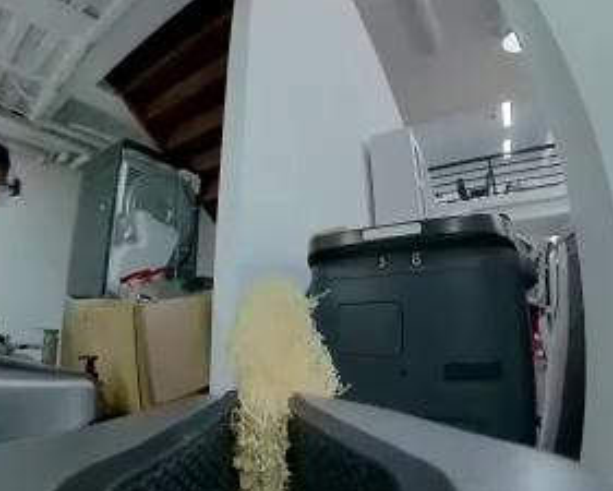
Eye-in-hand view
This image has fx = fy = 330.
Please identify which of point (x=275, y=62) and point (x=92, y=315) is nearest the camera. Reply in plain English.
Of point (x=275, y=62) and point (x=92, y=315), the shallower in depth is point (x=92, y=315).

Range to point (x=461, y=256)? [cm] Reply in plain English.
Point (x=461, y=256) lies at roughly 75.0 centimeters from the camera.

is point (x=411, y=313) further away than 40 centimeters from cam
Yes

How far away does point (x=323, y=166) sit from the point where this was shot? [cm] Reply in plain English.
In camera coordinates, point (x=323, y=166) has a depth of 158.5 centimeters.

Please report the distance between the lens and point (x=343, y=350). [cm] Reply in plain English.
The z-distance from the camera to point (x=343, y=350) is 82.5 centimeters.

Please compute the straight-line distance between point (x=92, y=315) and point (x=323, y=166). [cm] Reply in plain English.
The distance of point (x=92, y=315) from point (x=323, y=166) is about 119.1 centimeters.

